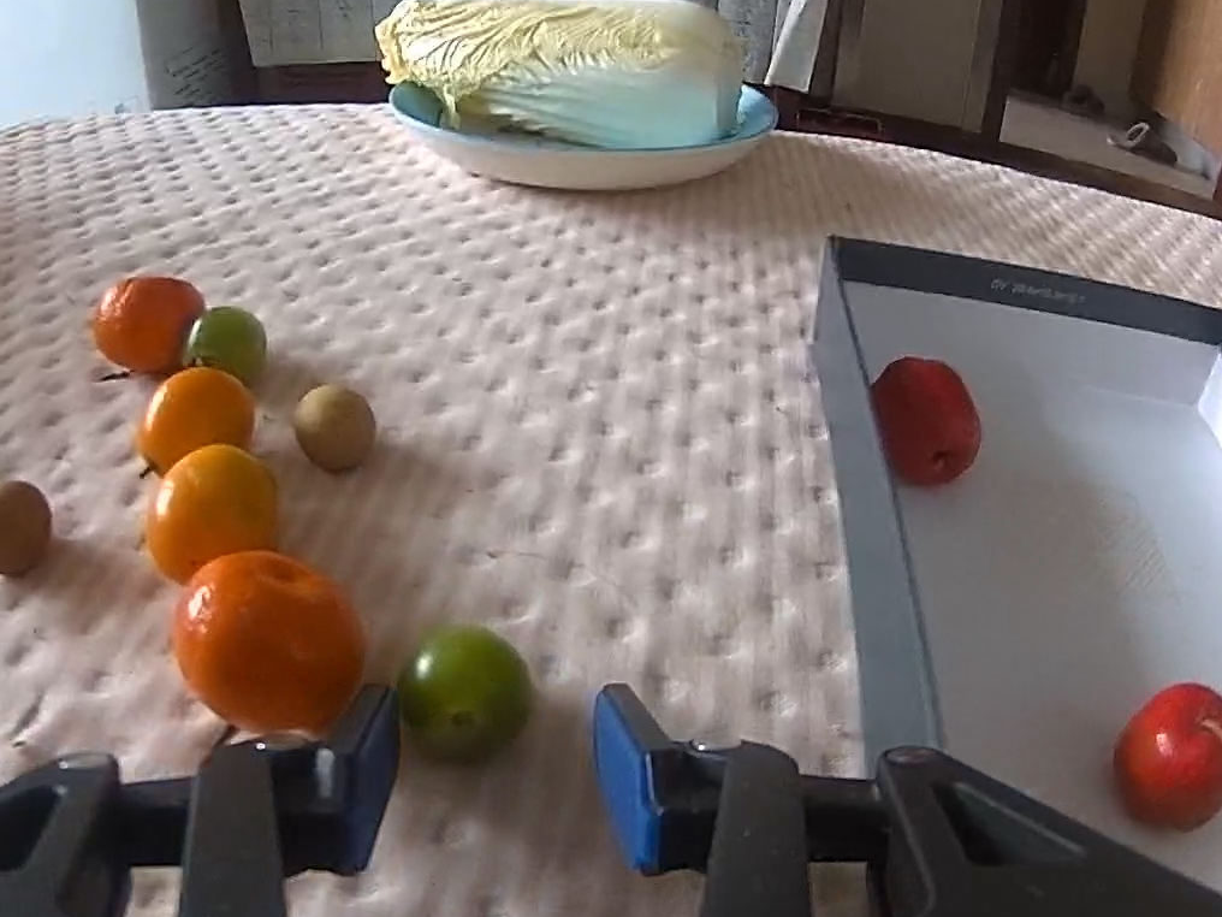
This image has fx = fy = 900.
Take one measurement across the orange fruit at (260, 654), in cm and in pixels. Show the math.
Physical size: about 3.5 cm
Edge pixels: (220, 715), (316, 572)
Size in pixels = sqrt((316 - 220)^2 + (715 - 572)^2) = 172 px
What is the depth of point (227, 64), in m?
1.846
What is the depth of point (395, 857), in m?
0.158
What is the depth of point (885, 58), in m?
1.769
